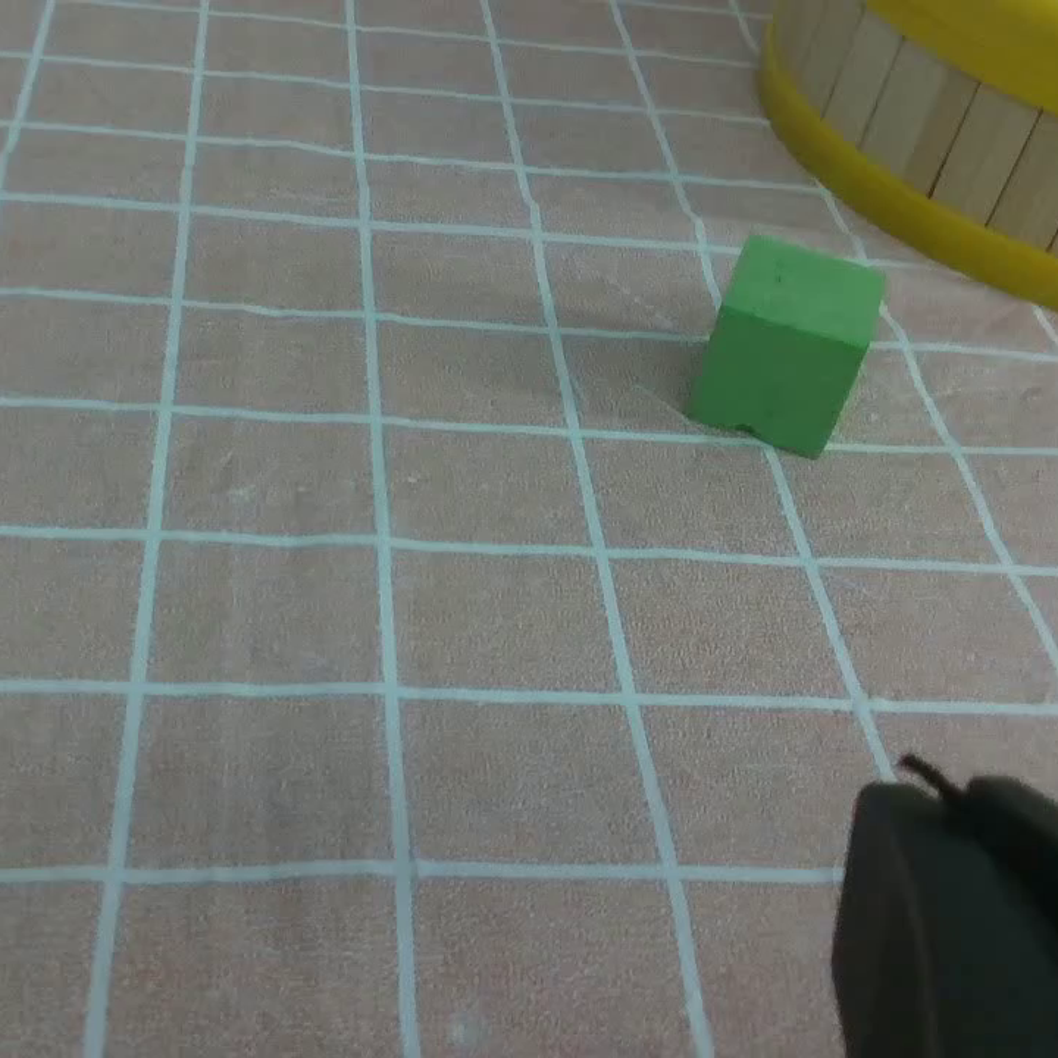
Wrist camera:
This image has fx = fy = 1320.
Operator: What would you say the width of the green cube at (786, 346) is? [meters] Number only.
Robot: 0.034
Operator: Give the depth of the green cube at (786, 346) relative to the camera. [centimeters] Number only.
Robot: 30.1
